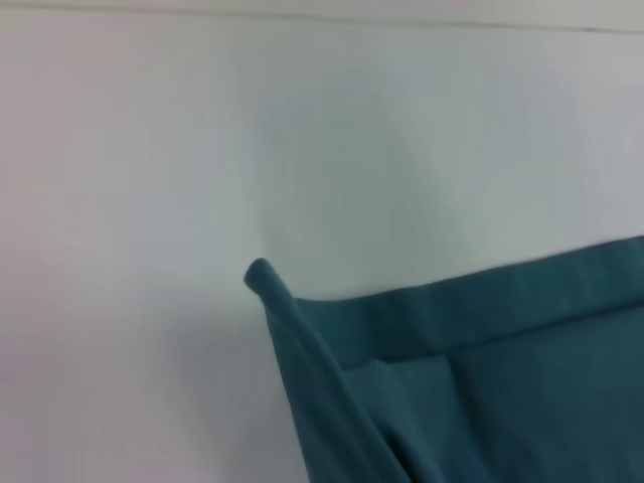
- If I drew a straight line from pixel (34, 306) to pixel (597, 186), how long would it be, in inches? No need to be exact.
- 15 in.
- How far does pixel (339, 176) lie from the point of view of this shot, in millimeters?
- 370 mm.
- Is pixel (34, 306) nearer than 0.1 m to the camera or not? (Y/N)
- N.
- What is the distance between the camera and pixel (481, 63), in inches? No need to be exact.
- 18 in.
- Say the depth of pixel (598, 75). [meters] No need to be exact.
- 0.51 m.
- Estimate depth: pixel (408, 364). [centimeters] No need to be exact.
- 32 cm.
